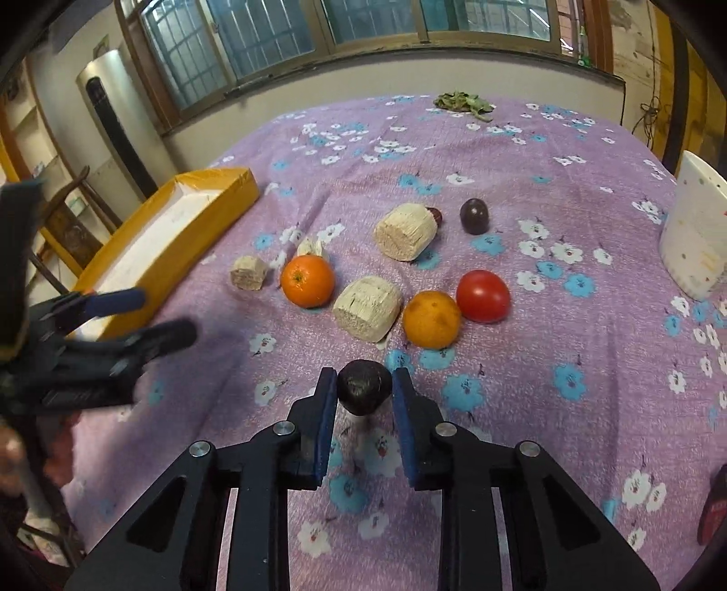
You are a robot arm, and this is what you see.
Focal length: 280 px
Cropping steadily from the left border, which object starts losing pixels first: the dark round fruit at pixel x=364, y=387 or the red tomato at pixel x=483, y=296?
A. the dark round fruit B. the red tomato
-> A. the dark round fruit
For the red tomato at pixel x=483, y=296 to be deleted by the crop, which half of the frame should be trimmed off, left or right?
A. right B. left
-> A. right
